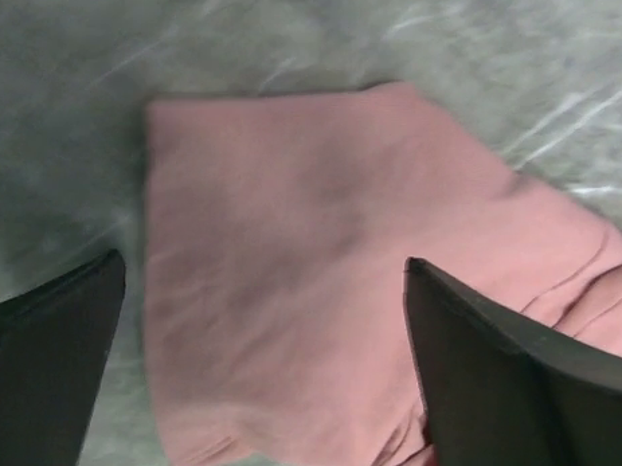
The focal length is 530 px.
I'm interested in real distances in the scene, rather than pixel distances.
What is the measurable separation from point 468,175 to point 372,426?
0.395ft

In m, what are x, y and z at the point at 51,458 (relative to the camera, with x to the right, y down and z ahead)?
(-0.053, 0.046, 0.107)

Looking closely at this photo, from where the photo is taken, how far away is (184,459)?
0.217 metres

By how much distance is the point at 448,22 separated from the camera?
0.488 ft

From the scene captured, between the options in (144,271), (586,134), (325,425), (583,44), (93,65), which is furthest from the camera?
(325,425)

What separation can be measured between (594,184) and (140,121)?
0.190 meters

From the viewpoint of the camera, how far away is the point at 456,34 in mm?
152

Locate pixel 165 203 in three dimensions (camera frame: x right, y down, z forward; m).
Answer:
(-0.040, -0.008, 0.144)

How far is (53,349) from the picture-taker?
0.345 ft

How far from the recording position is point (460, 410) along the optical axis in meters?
0.106

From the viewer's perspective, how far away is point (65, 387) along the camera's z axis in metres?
0.112

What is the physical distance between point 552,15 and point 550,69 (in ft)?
0.062

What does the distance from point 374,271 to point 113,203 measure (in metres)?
0.100

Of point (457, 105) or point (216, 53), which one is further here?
point (457, 105)

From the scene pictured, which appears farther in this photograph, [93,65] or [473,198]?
[473,198]

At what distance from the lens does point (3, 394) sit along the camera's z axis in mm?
87

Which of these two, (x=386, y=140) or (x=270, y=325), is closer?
(x=386, y=140)

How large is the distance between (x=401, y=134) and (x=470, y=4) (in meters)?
0.042

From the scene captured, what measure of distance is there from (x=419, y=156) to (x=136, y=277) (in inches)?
3.85

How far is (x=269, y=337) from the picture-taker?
0.646ft

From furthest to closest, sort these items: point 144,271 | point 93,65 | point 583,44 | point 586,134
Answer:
point 586,134 → point 583,44 → point 144,271 → point 93,65

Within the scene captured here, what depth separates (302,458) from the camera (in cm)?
23.6

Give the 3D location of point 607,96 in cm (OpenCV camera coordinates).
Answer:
(11.0, -5.1, 19.7)
